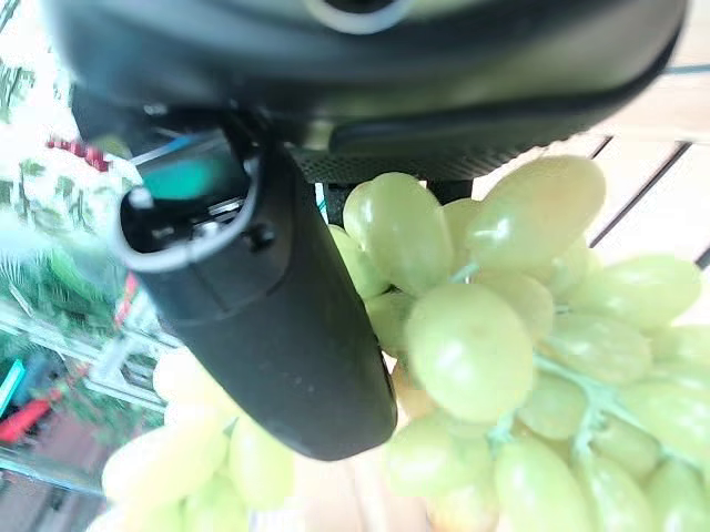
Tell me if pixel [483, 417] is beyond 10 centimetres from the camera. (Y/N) N
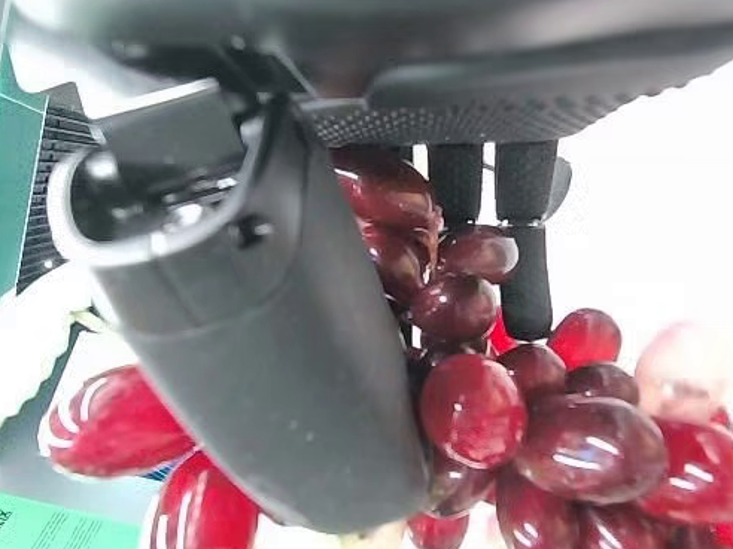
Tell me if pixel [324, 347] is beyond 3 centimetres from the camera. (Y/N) Y
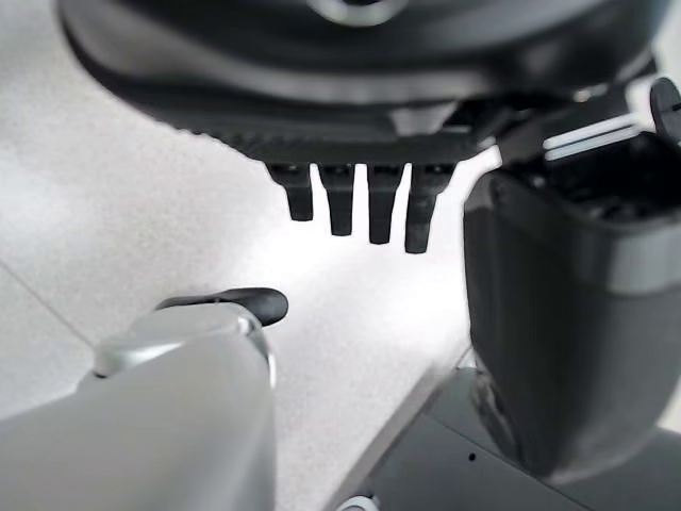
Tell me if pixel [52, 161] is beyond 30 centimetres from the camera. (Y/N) Y
